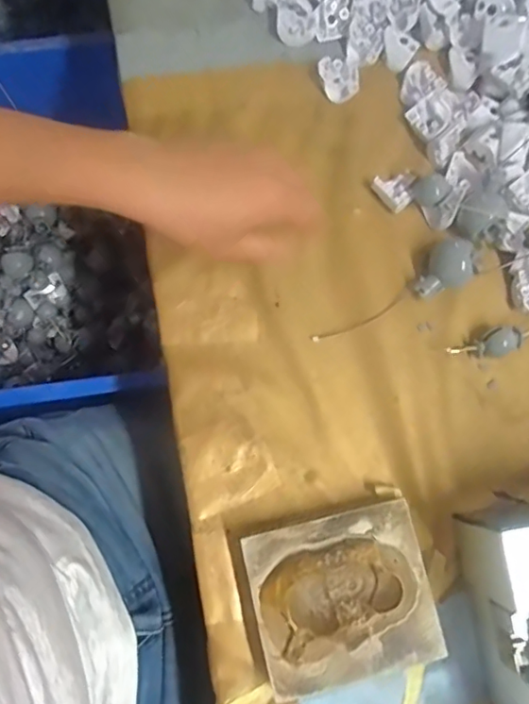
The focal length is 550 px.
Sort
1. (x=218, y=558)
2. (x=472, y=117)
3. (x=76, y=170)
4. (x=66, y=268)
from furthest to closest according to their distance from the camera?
(x=66, y=268), (x=472, y=117), (x=218, y=558), (x=76, y=170)

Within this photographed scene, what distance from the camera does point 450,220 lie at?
422mm

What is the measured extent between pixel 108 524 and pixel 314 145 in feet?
1.159

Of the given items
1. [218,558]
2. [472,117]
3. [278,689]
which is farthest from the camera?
[472,117]

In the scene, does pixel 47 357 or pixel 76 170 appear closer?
pixel 76 170

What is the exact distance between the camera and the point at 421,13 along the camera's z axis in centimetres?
45.5

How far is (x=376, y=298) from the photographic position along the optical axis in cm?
41.8

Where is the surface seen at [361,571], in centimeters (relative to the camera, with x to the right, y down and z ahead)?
(6.5, 14.7, 36.6)

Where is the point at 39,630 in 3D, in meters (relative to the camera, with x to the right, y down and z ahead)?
(-0.125, 0.155, 0.302)

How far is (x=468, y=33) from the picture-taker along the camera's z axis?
455mm

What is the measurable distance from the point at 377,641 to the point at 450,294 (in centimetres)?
25.3

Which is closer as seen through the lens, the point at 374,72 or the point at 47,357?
the point at 374,72

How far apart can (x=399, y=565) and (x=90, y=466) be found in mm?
271

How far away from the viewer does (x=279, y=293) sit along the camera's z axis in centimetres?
41.7

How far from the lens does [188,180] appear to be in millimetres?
298

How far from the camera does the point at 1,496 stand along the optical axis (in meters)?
0.388

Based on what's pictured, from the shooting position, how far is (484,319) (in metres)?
0.425

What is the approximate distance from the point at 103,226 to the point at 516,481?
577 millimetres

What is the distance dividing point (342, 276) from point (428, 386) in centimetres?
10.5

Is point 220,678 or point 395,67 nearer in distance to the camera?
point 220,678

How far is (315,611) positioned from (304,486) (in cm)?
8.2

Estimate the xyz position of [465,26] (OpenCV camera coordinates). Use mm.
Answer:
(169, -274, 458)

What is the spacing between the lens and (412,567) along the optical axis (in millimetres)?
364
